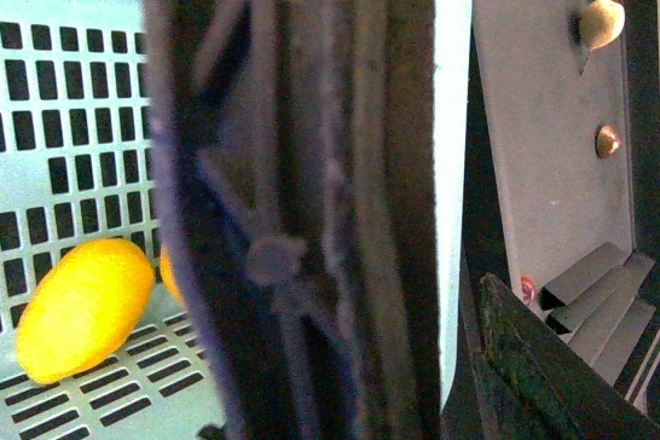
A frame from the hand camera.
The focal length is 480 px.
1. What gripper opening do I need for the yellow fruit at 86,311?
about 6.0 centimeters
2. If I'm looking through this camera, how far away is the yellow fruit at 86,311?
about 27.2 centimeters
